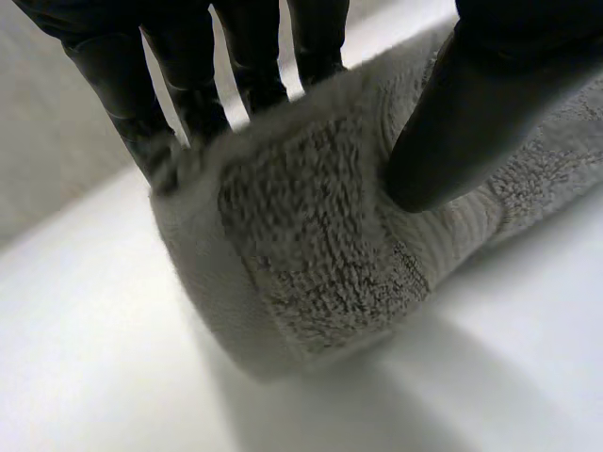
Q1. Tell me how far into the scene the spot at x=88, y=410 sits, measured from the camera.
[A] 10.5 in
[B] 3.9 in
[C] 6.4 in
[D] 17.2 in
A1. [A]

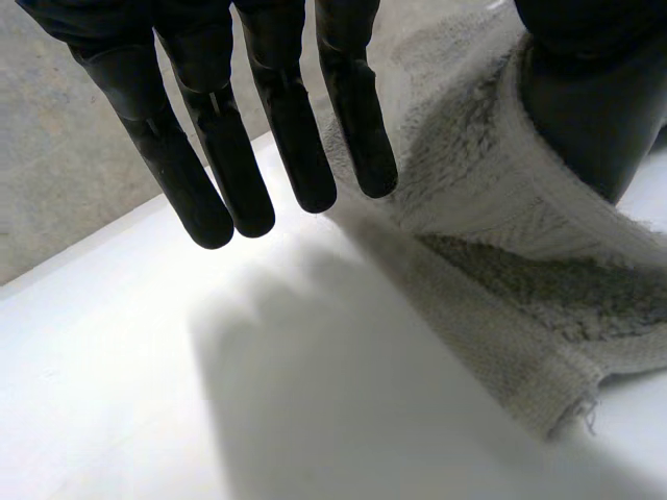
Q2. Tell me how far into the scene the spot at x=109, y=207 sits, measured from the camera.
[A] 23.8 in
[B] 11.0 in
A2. [A]

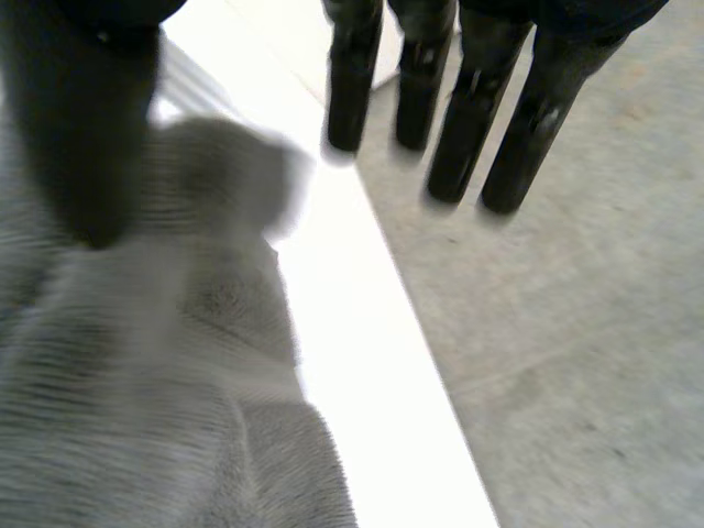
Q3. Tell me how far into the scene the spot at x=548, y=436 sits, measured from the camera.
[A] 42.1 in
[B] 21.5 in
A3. [B]

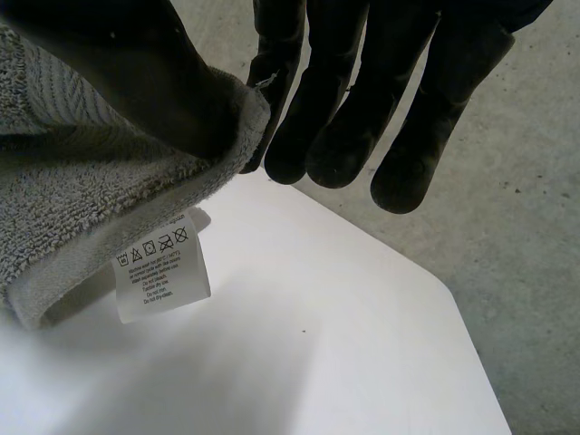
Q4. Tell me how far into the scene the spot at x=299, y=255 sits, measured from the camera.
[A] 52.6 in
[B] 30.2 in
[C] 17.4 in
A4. [C]

